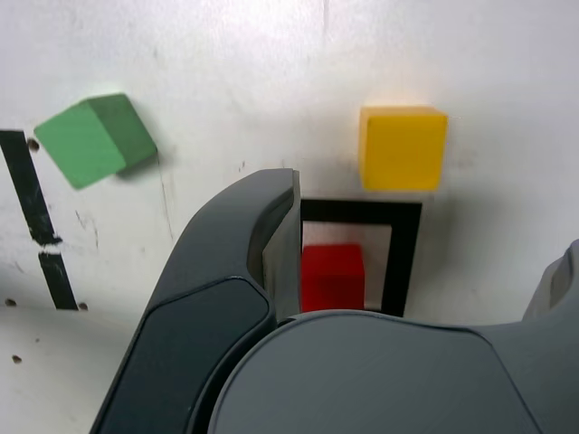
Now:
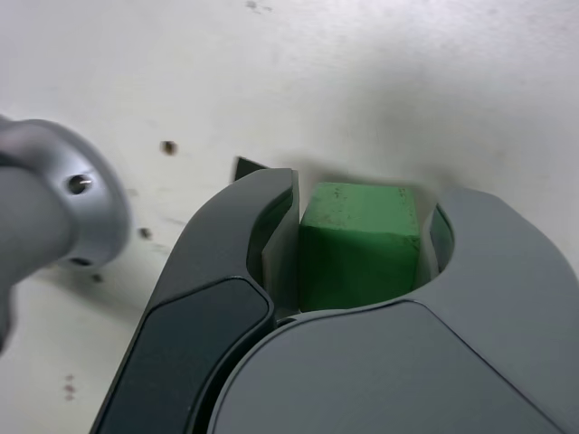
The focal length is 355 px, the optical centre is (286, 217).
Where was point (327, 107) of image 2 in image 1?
[35, 67]
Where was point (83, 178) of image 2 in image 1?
out of view
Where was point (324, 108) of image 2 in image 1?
[34, 69]
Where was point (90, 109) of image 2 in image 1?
out of view
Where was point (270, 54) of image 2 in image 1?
out of view
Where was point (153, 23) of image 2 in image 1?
out of view
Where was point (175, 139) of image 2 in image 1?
out of view
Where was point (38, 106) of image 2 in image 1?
out of view
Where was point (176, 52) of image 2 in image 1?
out of view
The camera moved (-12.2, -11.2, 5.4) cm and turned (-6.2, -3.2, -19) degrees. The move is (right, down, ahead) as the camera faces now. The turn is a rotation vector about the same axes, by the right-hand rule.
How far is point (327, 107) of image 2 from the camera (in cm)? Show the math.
Match in image 1: (35, 67)
Lens distortion: small
With the camera's turn undone = (35, 67) rotated by (6.2, 3.2, 19) degrees = (118, -49)
Disparity in x = 118 - 327 = -209 px
Pixels from centre = 118 - 286 = -168 px
Depth = (focal length · move right - pixels from centre · move ahead) / disparity = (355 · (-12.2) - (-168) · 5.4) / (-209) = (-4331 - (-907.2)) / (-209) = -3423.8 / (-209) = 16.4 cm
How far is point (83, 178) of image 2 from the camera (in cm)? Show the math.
Match in image 1: out of view, so can't triangulate
Estimated depth ≈ 20.5 cm
